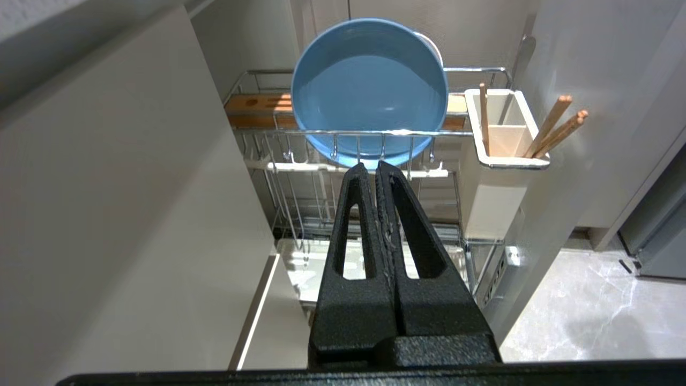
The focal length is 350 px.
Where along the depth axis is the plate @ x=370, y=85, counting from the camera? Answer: About 46.8 centimeters.
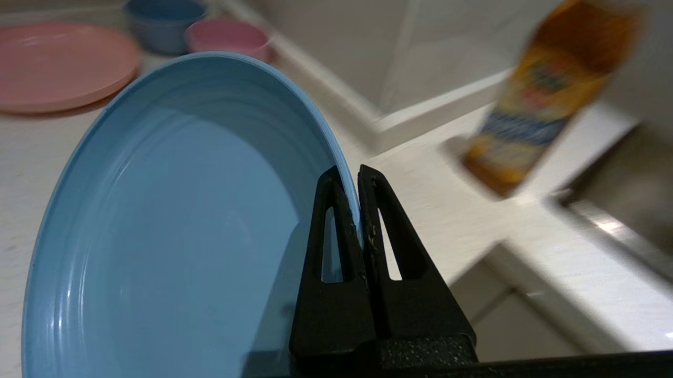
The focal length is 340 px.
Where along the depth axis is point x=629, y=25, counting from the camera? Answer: About 23.9 centimeters.
